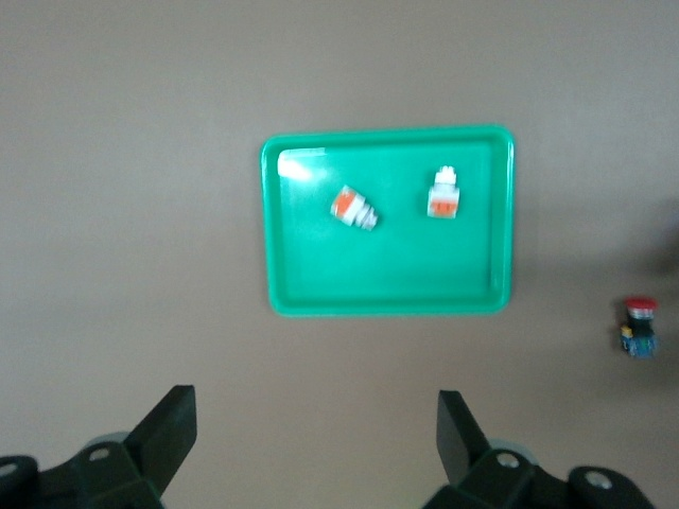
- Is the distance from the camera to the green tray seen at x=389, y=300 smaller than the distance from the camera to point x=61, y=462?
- yep
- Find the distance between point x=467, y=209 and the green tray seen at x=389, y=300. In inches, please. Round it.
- 7 in
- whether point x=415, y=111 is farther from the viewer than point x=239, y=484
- nope
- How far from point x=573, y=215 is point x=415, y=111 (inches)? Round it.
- 10 in
